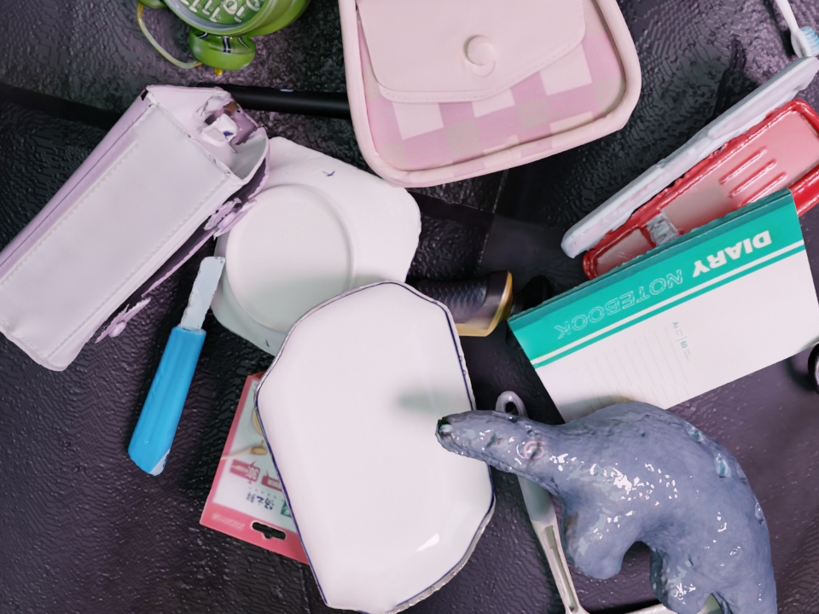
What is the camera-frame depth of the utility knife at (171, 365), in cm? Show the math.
Edges: (212, 256), (142, 470)
Real span parallel to the image plane ≈ 18.2 cm
Span in pixels = √((212 − 142)² + (470 − 256)²) = 225 px
Focal length ≈ 780 px
Depth = focal length × real span / span in pixels = 780 × 18.2 / 225 = 63.1 cm
